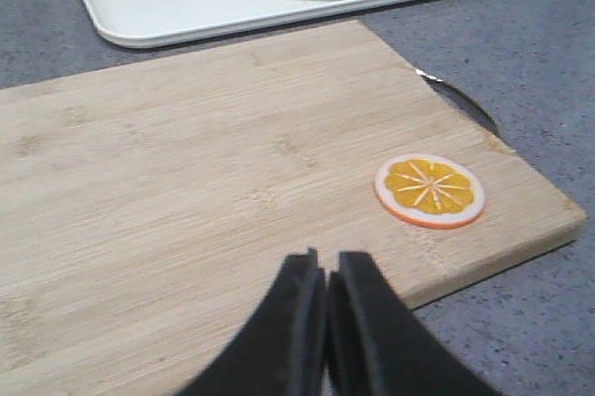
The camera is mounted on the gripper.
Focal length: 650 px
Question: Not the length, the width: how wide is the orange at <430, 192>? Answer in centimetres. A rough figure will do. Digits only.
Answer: 6

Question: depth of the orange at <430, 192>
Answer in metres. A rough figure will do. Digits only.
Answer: 0.34

